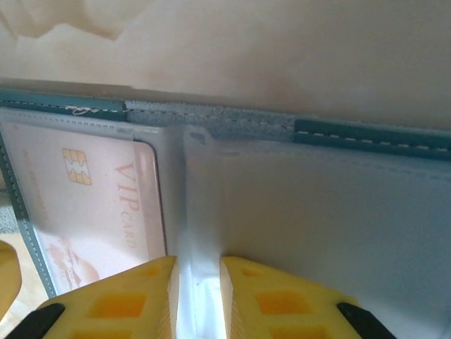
To be in line with the card holder seen at (271, 188), the fingertips should slide 0.7 inches to the right.
To be in line with the pale credit card, the fingertips should slide 1.4 inches to the left.
Only counting the approach direction, the pale credit card is forward of the fingertip plane by 0.6 inches.
